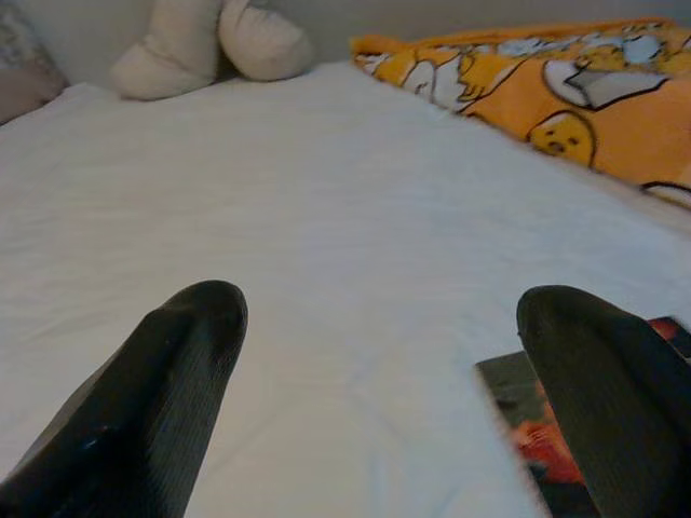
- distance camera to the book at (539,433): 25.3 centimetres.
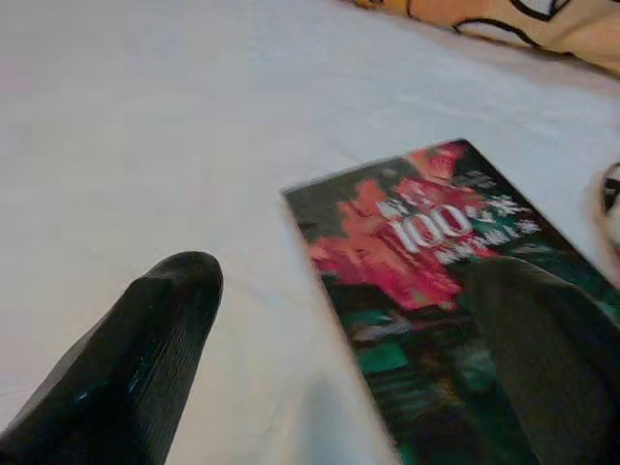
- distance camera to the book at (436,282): 21.1 centimetres.
